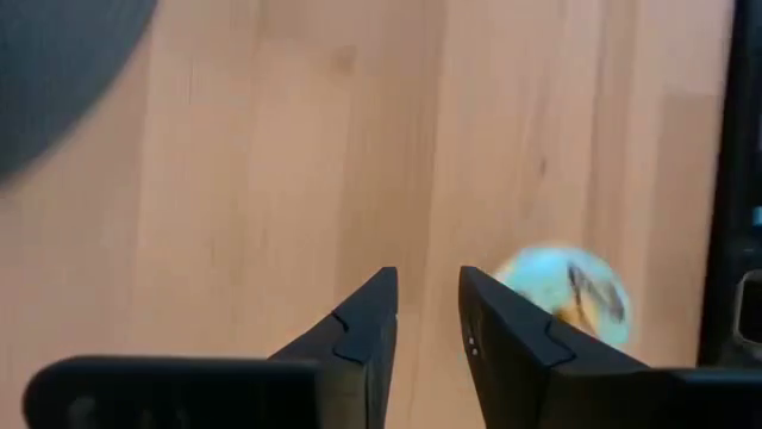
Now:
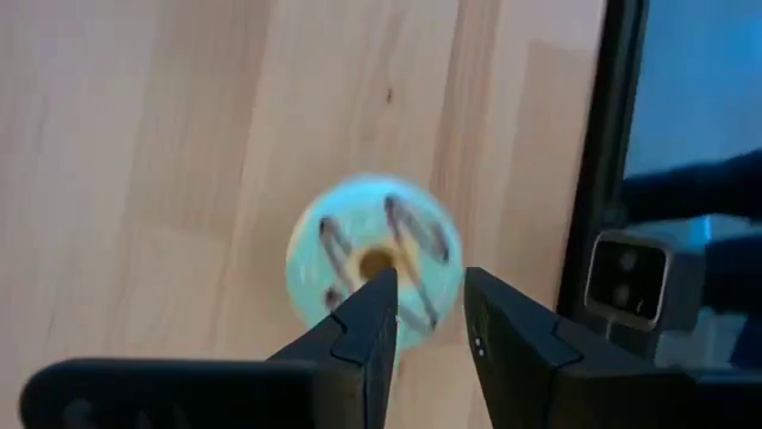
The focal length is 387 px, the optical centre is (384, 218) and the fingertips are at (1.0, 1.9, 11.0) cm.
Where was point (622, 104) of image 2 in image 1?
[750, 141]
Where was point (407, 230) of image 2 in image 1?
[587, 296]
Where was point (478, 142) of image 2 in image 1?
[620, 198]
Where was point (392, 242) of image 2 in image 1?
[574, 305]
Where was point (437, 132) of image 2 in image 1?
[585, 194]
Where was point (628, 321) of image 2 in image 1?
out of view
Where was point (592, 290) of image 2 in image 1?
[743, 328]
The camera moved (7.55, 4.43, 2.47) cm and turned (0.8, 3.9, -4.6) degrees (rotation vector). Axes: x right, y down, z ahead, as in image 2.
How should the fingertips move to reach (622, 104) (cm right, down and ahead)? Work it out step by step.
Same point in image 1: (750, 141)
Lens distortion: small
With the camera's turn undone = (750, 141) rotated by (-0.8, -3.9, 4.6) degrees = (707, 178)
Parallax in x = 707 - 622 = 85 px
Pixels from centre = 707 - 384 = 323 px
Depth = (focal length * move right - pixels from centre * move ahead) / parallax = (387 * 7.55 - 323 * 2.47) / 85 = (2921.85 - 797.81) / 85 = 2124.04 / 85 = 25.0 cm
Right of the camera ~ 15.6 cm
Down from the camera ~ -7.4 cm
From the fingertips = (right, down, depth) - fingertips = (15.6, -7.4, 25.0) - (1.0, 1.9, 11.0) = (14.6, -9.3, 14.0) cm
Between the fingers? no
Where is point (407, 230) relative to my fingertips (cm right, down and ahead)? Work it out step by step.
Same point in image 1: (587, 296)
Lens distortion: small
With the camera's turn undone = (587, 296) rotated by (-0.8, -3.9, 4.6) degrees = (548, 314)
Parallax in x = 548 - 407 = 141 px
Pixels from centre = 548 - 384 = 164 px
Depth = (focal length * move right - pixels from centre * move ahead) / parallax = (387 * 7.55 - 164 * 2.47) / 141 = (2921.85 - 405.08) / 141 = 2516.77 / 141 = 17.8 cm
Right of the camera = (x - centre x) * depth / focal length = (407 - 384) * 17.8 / 387 = 1.1 cm
Down from the camera = (y - centre y) * depth / focal length = (230 - 218) * 17.8 / 387 = 0.6 cm
From the fingertips = (right, down, depth) - fingertips = (1.1, 0.6, 17.8) - (1.0, 1.9, 11.0) = (0.1, -1.3, 6.8) cm
Between the fingers? no
